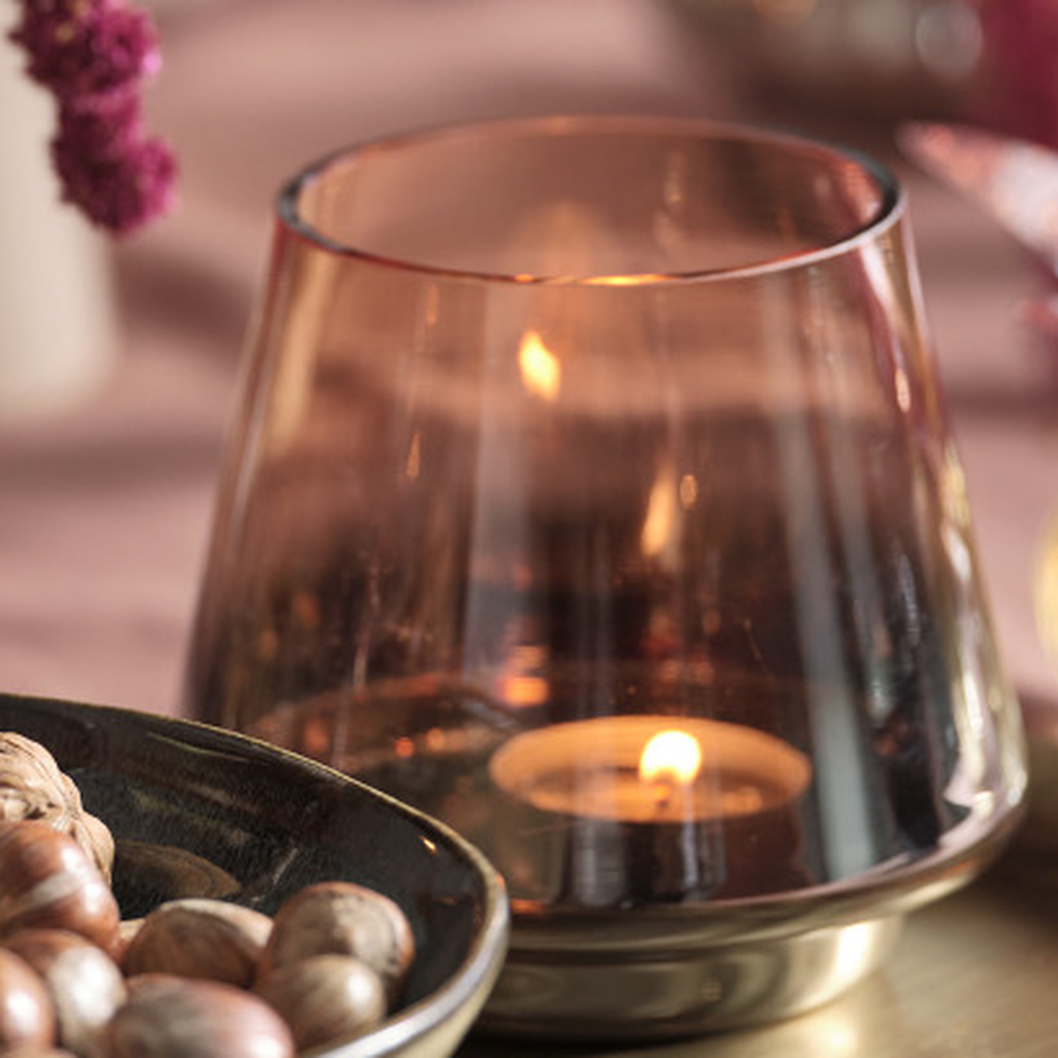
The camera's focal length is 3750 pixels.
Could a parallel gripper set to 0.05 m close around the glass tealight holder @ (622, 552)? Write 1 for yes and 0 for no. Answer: 0
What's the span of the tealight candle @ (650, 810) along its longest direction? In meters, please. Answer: 0.035 m
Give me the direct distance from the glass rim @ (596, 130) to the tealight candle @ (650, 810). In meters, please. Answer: 0.109 m
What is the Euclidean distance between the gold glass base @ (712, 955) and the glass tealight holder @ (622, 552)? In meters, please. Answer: 0.050 m
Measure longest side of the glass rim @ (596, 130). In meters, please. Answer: 0.079 m
